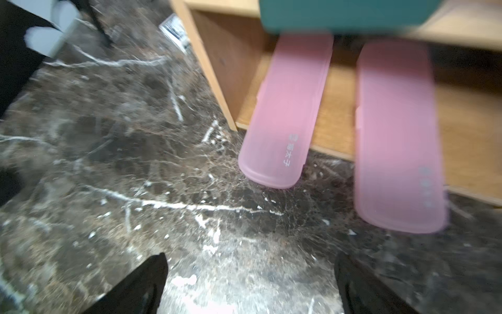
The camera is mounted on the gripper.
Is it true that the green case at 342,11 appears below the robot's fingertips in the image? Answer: no
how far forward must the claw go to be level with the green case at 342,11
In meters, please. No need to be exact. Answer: 0.04
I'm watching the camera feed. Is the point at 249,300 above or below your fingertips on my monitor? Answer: below
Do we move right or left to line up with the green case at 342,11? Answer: right
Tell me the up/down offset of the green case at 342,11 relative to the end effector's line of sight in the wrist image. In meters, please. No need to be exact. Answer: 0.11 up
